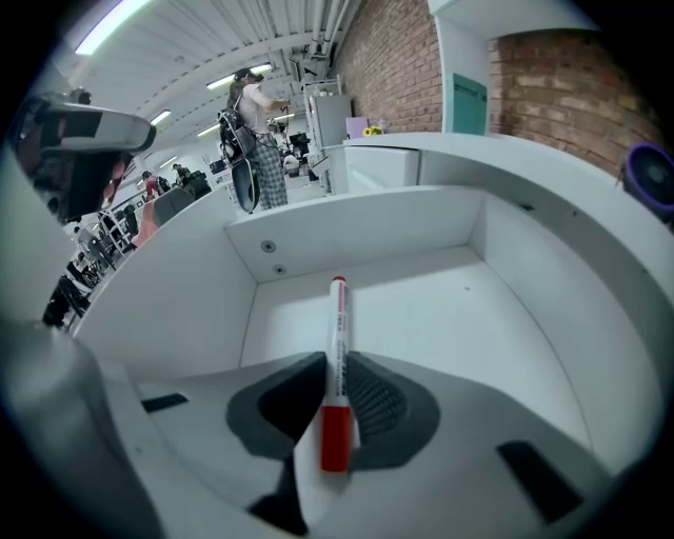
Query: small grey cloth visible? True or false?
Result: False.
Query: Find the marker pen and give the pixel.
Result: <338, 316>
